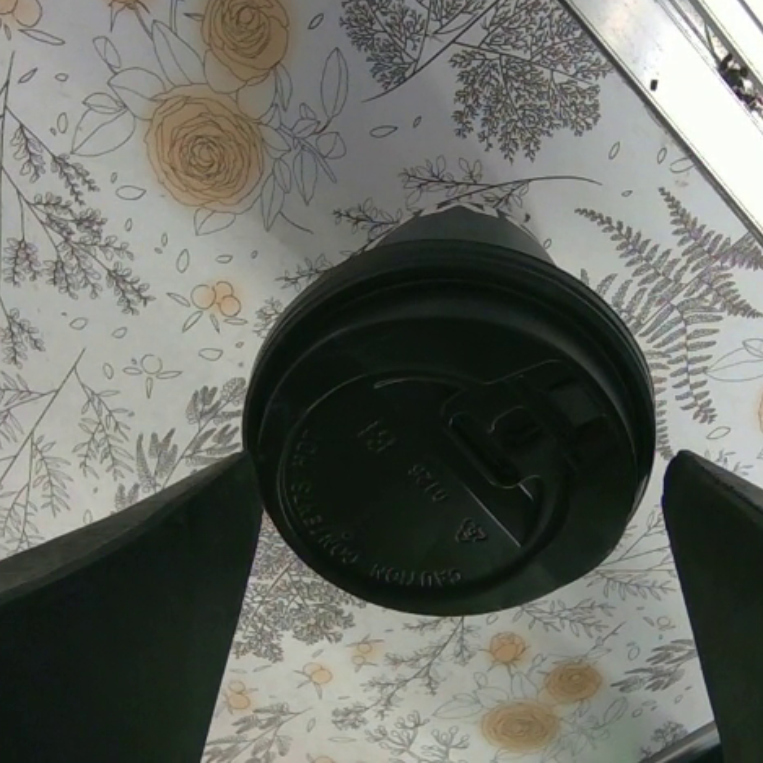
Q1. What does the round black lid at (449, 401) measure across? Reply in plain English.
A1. It's about 8.4 centimetres across.

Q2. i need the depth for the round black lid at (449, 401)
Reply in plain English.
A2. Around 13.6 centimetres.

